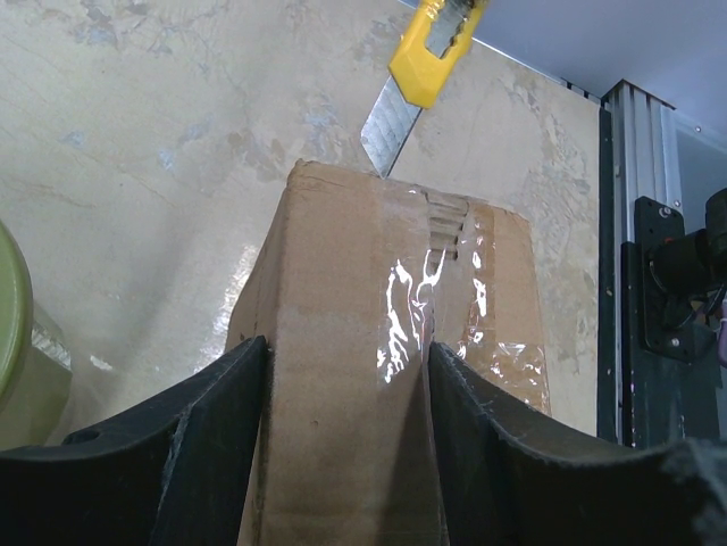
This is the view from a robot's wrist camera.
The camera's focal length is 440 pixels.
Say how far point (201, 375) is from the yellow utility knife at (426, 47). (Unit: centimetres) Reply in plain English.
As the crow flies, point (201, 375) to the yellow utility knife at (426, 47) is 13.0 centimeters.
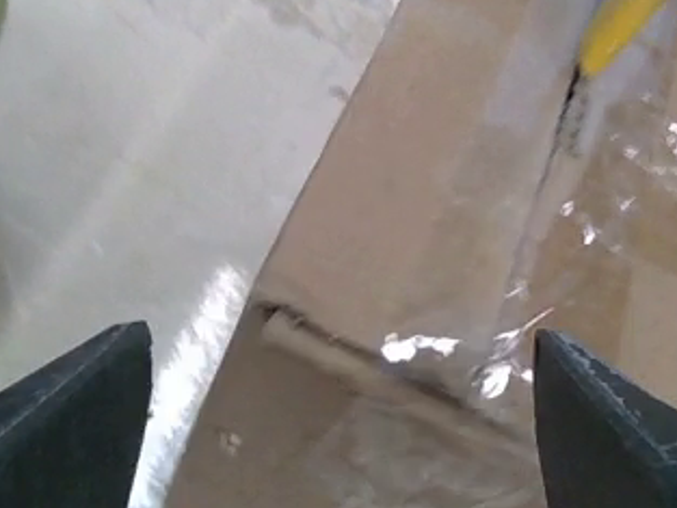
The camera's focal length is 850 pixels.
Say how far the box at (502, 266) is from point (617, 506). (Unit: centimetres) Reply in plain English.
As the crow flies, the box at (502, 266) to point (617, 506) is 9.6 centimeters.
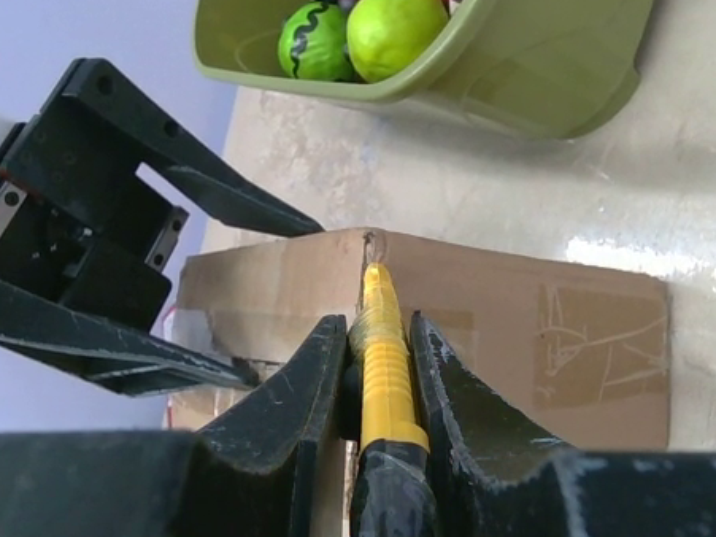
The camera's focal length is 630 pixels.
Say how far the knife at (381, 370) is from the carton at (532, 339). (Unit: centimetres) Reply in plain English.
As the crow flies, the knife at (381, 370) to the carton at (532, 339) is 17.0 centimeters.
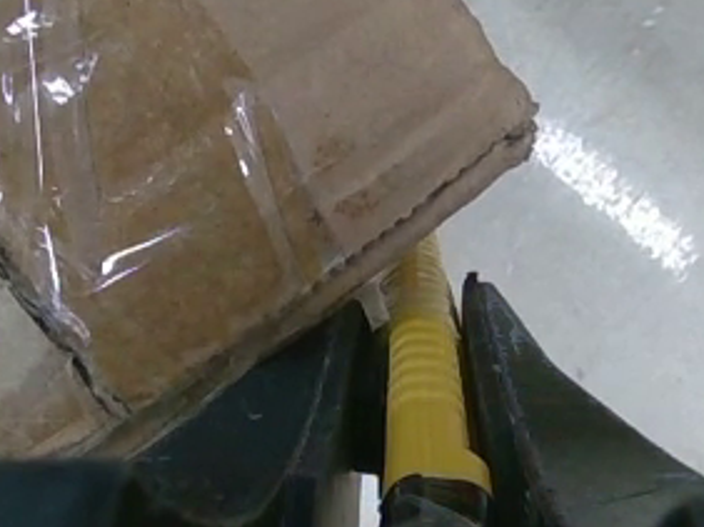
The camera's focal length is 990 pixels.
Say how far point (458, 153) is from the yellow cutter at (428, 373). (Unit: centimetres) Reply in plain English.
As the crow flies, point (458, 153) to the yellow cutter at (428, 373) is 2.4 centimeters.
